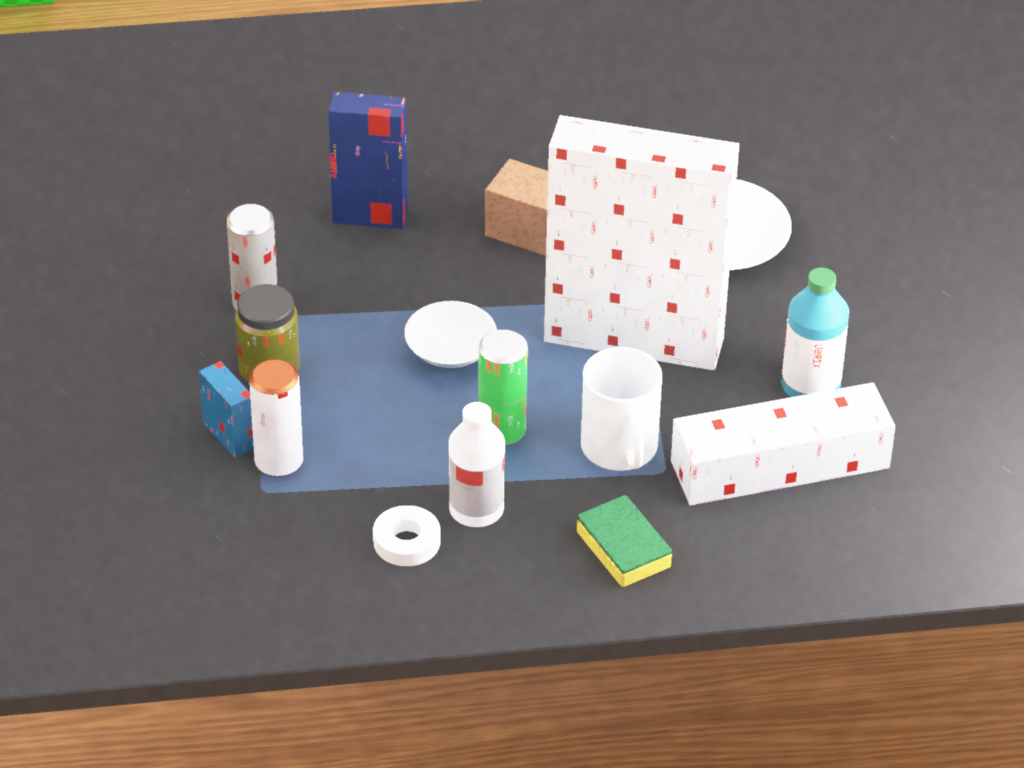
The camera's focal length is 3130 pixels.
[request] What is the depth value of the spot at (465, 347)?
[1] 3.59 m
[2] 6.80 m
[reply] 1
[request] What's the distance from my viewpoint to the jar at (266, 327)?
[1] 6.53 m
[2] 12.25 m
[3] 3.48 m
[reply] 3
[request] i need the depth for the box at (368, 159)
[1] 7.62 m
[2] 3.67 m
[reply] 2
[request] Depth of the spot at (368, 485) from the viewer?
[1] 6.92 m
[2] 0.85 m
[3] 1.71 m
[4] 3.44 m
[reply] 4
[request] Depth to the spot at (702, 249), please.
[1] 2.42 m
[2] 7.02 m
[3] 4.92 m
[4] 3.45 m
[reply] 4
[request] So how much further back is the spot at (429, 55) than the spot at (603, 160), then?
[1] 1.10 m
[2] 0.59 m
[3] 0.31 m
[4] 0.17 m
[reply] 2
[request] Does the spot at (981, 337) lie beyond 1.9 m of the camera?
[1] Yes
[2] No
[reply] 1
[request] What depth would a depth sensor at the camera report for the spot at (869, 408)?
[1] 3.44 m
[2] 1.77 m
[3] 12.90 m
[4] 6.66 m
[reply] 1
